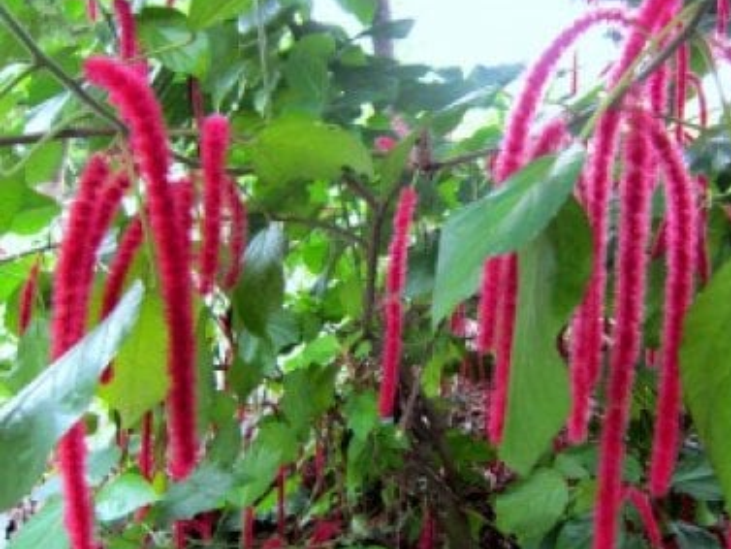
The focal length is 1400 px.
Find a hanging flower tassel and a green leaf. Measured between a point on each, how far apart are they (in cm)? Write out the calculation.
Hanging flower tassel: pixel (623, 346), depth ≈ 88.6 cm
Green leaf: pixel (540, 336), depth ≈ 86.1 cm
Offset across the image ≈ 5.5 cm
Depth offset = 88.6 - 86.1 = 2.5 cm
Total distance = sqrt(offset across the image^2 + depth offset^2) = sqrt(5.5^2 + 2.5^2) = 6.0 cm
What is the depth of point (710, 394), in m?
0.87
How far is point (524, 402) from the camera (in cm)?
87.7
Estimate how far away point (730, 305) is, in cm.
87.4
